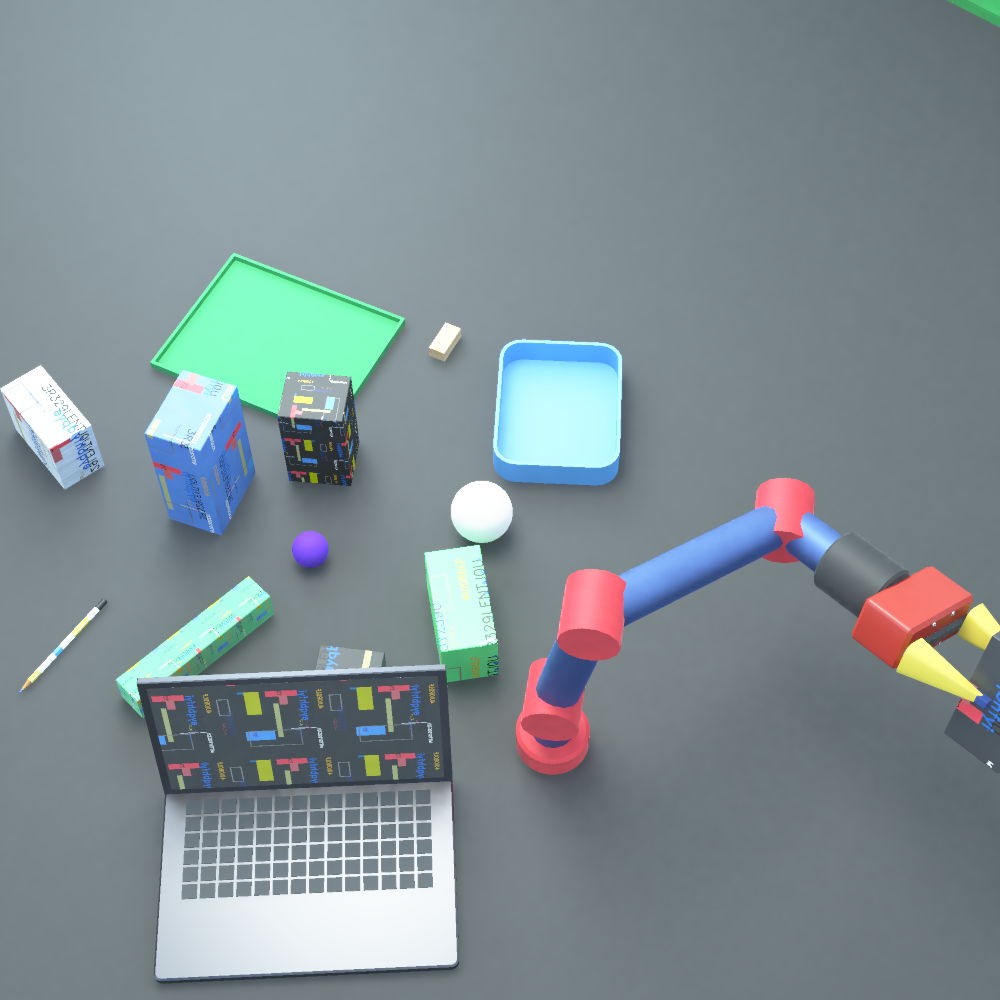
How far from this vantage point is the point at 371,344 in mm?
2280

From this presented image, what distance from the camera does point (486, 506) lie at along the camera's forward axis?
2060mm

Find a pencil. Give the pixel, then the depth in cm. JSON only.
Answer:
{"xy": [65, 643], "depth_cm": 203.5}

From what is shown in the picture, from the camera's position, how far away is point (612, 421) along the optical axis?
220.9 cm

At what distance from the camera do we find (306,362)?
226.5cm

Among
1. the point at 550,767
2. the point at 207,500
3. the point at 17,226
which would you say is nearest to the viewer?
the point at 550,767

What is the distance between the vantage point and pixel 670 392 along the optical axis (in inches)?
88.10

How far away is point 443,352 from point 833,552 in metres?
0.658

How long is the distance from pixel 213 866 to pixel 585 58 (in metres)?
1.312

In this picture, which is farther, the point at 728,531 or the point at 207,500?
the point at 207,500

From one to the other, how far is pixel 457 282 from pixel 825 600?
65.3cm

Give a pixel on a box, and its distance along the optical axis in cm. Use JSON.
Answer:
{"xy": [201, 452], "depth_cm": 198.2}

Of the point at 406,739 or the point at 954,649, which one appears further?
the point at 954,649

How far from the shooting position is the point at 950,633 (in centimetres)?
177.5

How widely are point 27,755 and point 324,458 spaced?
1.578ft

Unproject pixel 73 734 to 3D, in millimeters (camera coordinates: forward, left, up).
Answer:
(1979, 475, -261)

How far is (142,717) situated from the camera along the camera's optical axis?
6.519 ft

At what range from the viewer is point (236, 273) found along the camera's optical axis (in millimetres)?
2348

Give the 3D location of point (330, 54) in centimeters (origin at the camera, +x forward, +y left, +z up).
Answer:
(258.4, 24.6, 64.7)
